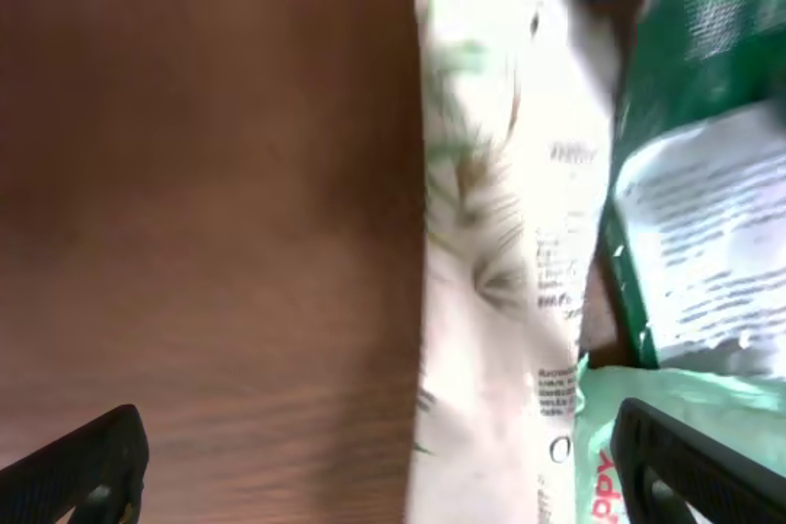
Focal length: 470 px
### In this image, would the pale pouch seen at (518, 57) be right or left of the green packet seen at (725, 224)? Answer in JSON.
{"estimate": "left"}

### In image coordinates, must the pale pouch move up or down to reach the green packet? Answer in JSON.
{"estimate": "down"}

